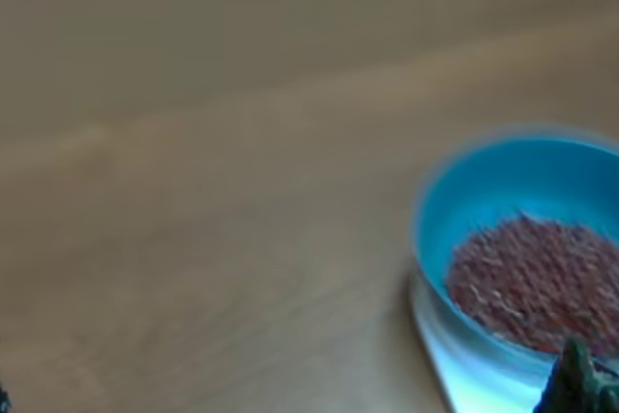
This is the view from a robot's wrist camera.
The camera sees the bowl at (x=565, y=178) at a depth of 0.392 meters.
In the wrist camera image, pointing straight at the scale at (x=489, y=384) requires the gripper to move down.
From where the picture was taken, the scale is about 0.358 meters away.
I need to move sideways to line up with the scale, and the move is 0.130 meters right.
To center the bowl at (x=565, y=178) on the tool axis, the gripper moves 0.194 meters right and 0.099 meters down.
